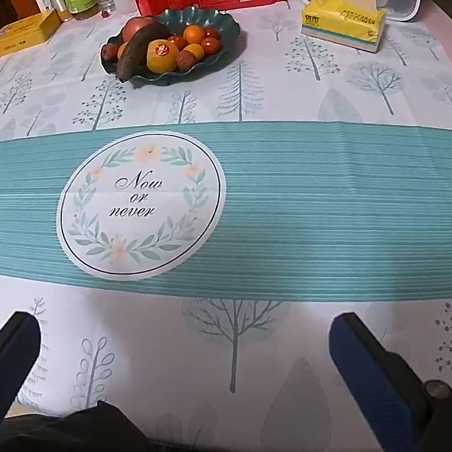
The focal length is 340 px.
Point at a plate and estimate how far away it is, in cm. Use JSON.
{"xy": [190, 16], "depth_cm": 58.6}
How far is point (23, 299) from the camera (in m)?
0.350
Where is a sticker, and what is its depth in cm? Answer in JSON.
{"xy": [144, 204], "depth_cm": 38.5}
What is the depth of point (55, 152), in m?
0.467
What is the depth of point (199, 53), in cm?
49.0
